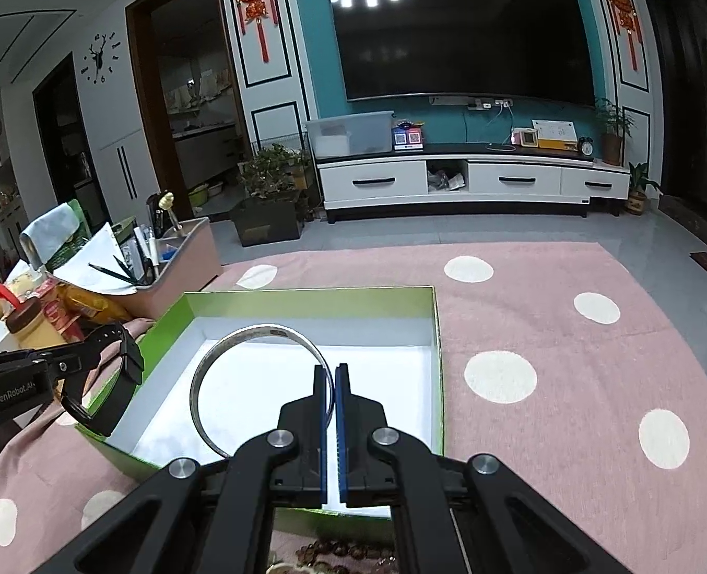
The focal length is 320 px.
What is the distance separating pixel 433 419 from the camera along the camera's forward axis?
227 mm

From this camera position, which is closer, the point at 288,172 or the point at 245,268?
the point at 245,268

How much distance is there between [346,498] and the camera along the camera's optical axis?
6.6 cm

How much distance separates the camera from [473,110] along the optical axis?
168.8 cm

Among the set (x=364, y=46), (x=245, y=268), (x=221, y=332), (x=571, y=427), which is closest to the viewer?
(x=571, y=427)

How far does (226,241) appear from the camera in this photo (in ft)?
6.48

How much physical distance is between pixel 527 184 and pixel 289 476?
194.5 cm

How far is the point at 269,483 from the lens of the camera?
65 millimetres

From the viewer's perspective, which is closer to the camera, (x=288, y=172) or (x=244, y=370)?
(x=244, y=370)

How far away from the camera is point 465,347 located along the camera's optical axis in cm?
31.3

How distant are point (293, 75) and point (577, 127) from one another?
189.9 cm

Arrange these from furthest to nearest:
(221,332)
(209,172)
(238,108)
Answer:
(209,172) > (238,108) > (221,332)

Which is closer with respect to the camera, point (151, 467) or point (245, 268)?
point (151, 467)

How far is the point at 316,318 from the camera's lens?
321mm

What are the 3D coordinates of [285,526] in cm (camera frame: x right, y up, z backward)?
(-4.0, -15.0, -15.7)

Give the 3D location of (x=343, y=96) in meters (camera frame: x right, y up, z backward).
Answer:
(-0.043, 1.187, -1.751)

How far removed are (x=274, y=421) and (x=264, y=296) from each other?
12.4cm

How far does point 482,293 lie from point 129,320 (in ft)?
1.69

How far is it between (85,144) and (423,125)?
2.94 m

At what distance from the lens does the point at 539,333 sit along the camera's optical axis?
12.22 inches

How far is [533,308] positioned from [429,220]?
149.4 centimetres

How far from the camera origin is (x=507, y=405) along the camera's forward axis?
24.3cm

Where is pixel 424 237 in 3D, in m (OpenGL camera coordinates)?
(0.364, 0.253, -1.601)
